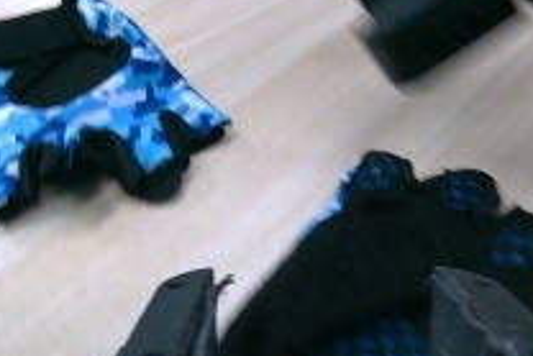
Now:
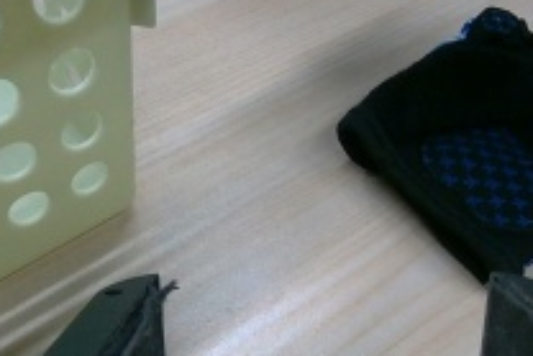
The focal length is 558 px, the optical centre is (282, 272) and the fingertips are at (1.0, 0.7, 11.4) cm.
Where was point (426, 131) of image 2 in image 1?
[301, 349]
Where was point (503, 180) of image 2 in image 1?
out of view
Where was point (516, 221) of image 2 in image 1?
out of view
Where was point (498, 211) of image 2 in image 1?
out of view
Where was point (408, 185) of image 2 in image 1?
out of view
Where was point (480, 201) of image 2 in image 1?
out of view
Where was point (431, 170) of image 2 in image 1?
out of view
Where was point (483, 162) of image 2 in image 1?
out of view
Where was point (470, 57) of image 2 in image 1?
[345, 237]
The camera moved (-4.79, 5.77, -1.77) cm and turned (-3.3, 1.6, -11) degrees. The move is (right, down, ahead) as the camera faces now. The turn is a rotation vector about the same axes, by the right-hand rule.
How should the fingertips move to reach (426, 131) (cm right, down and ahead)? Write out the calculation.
Match in image 1: (301, 349)
Lens distortion: small
With the camera's turn undone = (301, 349) rotated by (3.3, -1.6, 11) degrees = (274, 317)
Parallax in y = 317 − 131 = 186 px
Pixels from centre = 317 − 272 = 45 px
Depth = (focal length × move down − pixels from centre × move ahead) ÷ parallax = (558 × 5.77 − 45 × (-1.77)) ÷ 186 = (3219.66 − (-79.65)) ÷ 186 = 3299.31 ÷ 186 = 17.7 cm
Right of the camera = (x − centre x) × depth ÷ focal length = (426 − 282) × 17.7 ÷ 558 = 4.6 cm
Down from the camera = (y − centre y) × depth ÷ focal length = (131 − 272) × 17.7 ÷ 558 = -4.5 cm
From the fingertips = (right, down, depth) − fingertips = (4.6, -4.5, 17.7) − (1.0, 0.7, 11.4) = (3.6, -5.2, 6.3) cm
If I closed now, would that point be between the fingertips? no
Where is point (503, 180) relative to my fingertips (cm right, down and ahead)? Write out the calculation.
Match in image 1: out of view, so can't triangulate
Depth by eye ≈ 16.9 cm
Right of the camera = (x − centre x) × depth ÷ focal length = (503 − 282) × 16.9 ÷ 558 = 6.7 cm
Down from the camera = (y − centre y) × depth ÷ focal length = (180 − 272) × 16.9 ÷ 558 = -2.8 cm
From the fingertips = (right, down, depth) − fingertips = (6.7, -2.8, 16.9) − (1.0, 0.7, 11.4) = (5.7, -3.5, 5.5) cm
If I closed now, would that point be between the fingertips? no
